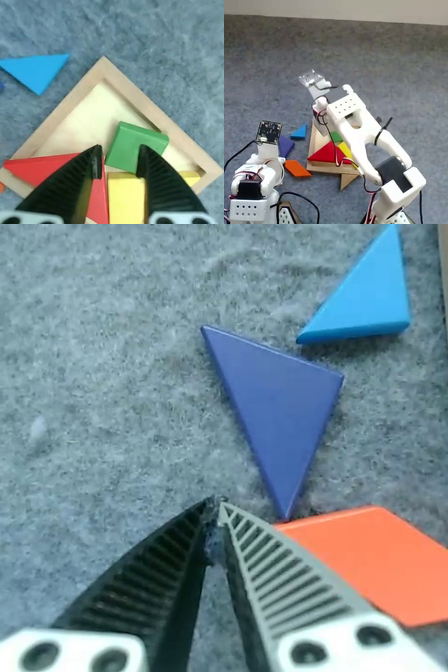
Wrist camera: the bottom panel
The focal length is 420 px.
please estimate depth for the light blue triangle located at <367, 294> about 12.5 centimeters
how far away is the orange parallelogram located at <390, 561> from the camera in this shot about 11.8 centimeters
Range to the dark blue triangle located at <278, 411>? about 12.6 centimeters
